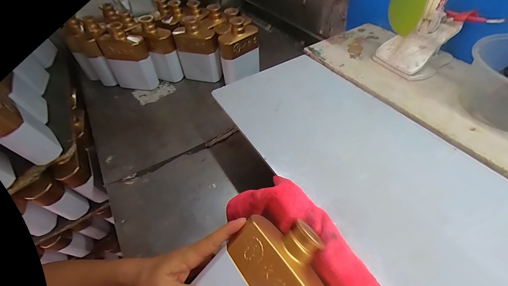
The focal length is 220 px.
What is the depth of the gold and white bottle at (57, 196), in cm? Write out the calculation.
Edges: (30, 183), (87, 212)
True span: about 15.7 cm
Span in the image = sqrt((87 - 30)^2 + (212 - 183)^2) = 64 px
Distance = focal length * true span / span in the image = 220 * 15.7 / 64 = 54.0 cm
